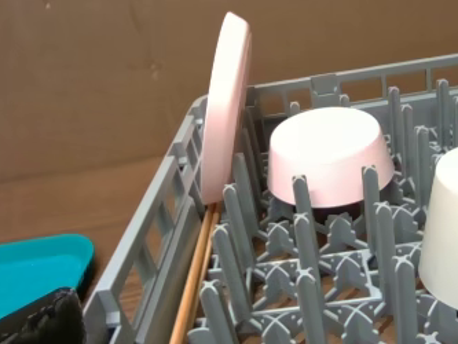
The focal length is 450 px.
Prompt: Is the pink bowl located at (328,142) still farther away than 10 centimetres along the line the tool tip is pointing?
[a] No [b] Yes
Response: b

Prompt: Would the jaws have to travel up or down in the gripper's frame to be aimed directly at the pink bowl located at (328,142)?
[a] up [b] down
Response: b

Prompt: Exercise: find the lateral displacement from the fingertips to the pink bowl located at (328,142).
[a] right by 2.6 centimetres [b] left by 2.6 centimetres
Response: a

